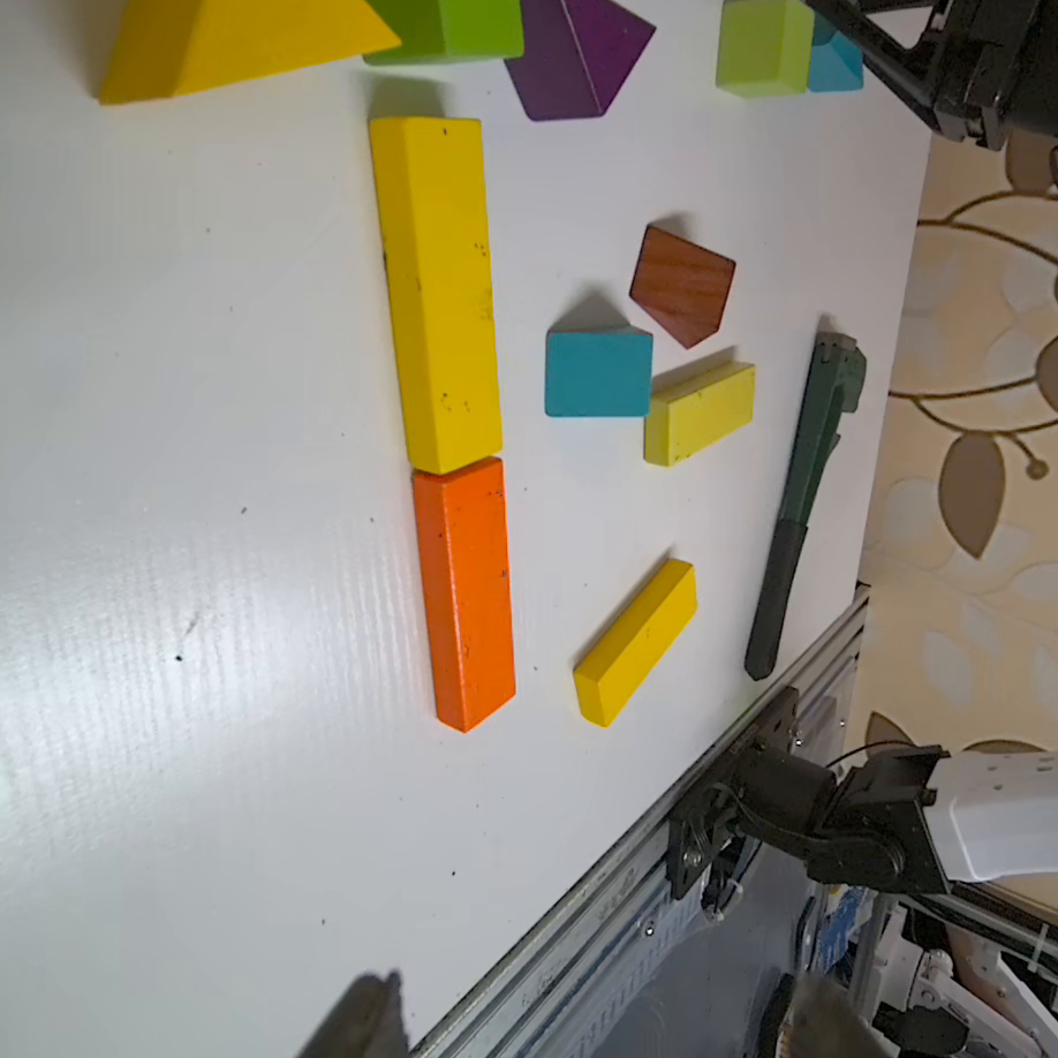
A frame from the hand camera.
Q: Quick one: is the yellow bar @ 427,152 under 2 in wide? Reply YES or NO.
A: YES
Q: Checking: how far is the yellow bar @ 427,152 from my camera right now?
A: Depth: 0.206 m.
